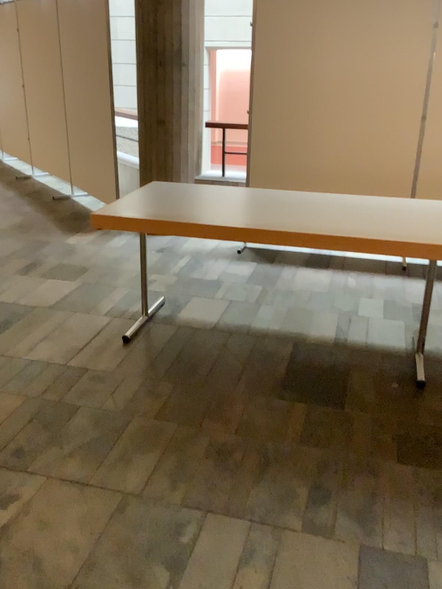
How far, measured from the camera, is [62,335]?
130 inches

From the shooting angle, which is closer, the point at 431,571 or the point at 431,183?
the point at 431,571

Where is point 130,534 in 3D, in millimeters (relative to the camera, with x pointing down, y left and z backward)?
(783, 297, -1981)

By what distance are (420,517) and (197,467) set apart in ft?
2.63

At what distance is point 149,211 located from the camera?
9.84 ft

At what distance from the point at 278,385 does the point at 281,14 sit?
2.71m

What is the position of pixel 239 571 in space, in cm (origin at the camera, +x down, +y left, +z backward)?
(84, -6, -186)

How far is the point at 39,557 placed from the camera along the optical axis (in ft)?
6.17

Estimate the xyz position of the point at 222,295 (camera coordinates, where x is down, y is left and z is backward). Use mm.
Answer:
(8, -12, -3863)

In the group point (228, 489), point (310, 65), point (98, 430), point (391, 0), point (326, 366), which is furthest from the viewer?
point (310, 65)

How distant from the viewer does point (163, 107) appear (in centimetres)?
469

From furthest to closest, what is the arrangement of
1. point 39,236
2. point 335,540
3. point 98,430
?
point 39,236
point 98,430
point 335,540

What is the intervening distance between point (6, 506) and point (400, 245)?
71.5 inches

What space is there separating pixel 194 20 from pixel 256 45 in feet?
1.93

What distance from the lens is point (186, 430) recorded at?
252 cm

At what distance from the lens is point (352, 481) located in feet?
7.42

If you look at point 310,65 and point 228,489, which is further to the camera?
point 310,65

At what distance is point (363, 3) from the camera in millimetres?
4007

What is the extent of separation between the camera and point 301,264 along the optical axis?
440 centimetres

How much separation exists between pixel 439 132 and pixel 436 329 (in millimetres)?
1529

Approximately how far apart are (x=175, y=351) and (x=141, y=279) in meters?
0.52

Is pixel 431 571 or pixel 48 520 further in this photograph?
pixel 48 520

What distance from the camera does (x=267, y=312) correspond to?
3642 millimetres
